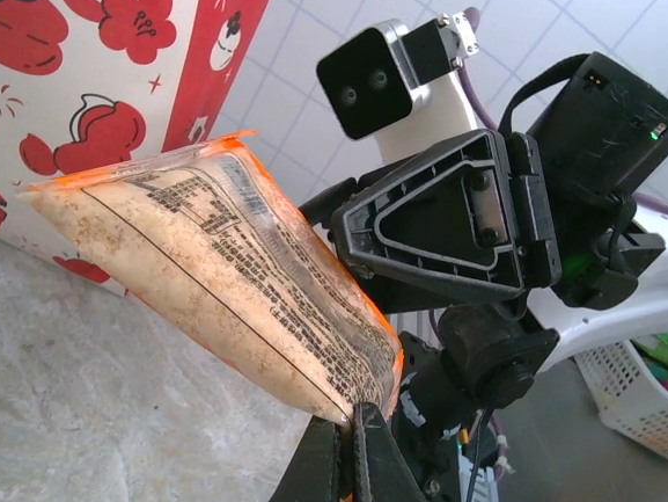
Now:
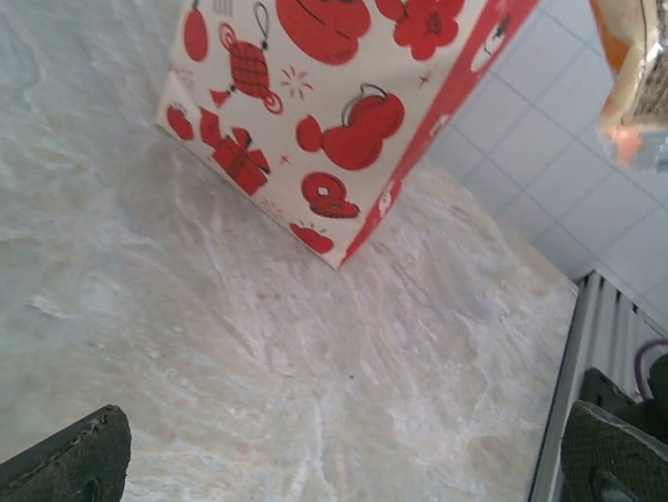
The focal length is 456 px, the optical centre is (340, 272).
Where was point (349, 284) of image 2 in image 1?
[140, 309]
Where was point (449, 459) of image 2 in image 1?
[276, 460]
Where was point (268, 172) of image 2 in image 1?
[3, 204]
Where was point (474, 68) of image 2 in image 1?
[216, 68]
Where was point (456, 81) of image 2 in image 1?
[198, 82]
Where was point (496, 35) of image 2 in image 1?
[229, 32]
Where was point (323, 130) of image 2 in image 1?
[53, 149]
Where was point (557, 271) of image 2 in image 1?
hidden
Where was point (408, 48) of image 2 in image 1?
[122, 51]
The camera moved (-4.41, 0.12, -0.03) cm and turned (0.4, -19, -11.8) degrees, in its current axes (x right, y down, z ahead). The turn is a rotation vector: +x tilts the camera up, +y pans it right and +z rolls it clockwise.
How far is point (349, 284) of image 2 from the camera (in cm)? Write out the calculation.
Match in image 1: (140, 309)
Lens distortion: small
Corrected for the turn = (140, 309) rotated by (-0.4, 19, 11.8) degrees = (298, 286)
Disparity in x = 298 - 349 = -51 px
Pixels from centre = 298 - 340 = -42 px
Depth = (focal length * move right - pixels from centre * move ahead) / disparity = (456 * (-4.41) - (-42) * (-0.03)) / (-51) = (-2010.96 - 1.26) / (-51) = -2012.22 / (-51) = 39.5 cm
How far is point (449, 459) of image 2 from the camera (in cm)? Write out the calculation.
Match in image 1: (276, 460)
Lens distortion: small
Corrected for the turn = (276, 460) rotated by (-0.4, 19, 11.8) degrees = (390, 461)
Disparity in x = 390 - 449 = -59 px
Pixels from centre = 390 - 340 = 50 px
Depth = (focal length * move right - pixels from centre * move ahead) / disparity = (456 * (-4.41) - 50 * (-0.03)) / (-59) = (-2010.96 - (-1.5)) / (-59) = -2009.46 / (-59) = 34.1 cm
